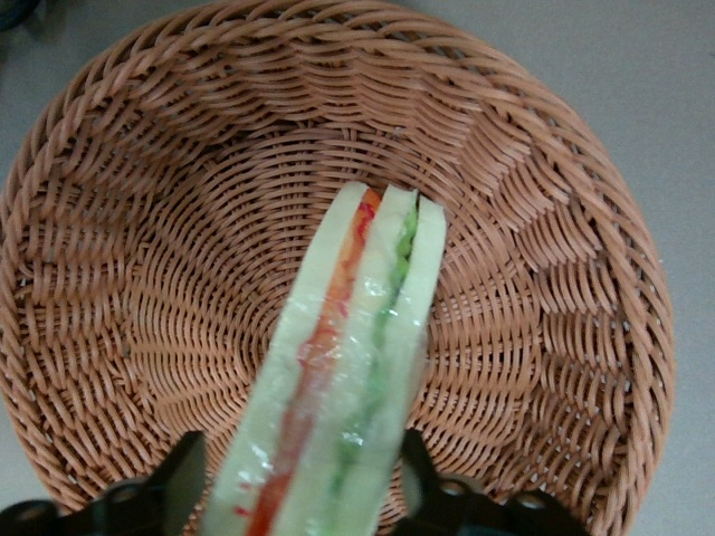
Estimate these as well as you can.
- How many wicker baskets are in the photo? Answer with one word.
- One
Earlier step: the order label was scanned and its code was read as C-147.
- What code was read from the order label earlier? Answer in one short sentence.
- The order label's code was C-147.
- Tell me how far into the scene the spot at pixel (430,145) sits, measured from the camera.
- About 18.5 centimetres
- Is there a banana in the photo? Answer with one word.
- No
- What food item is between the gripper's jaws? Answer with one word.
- Sandwich
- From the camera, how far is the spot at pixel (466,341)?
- About 20.4 centimetres
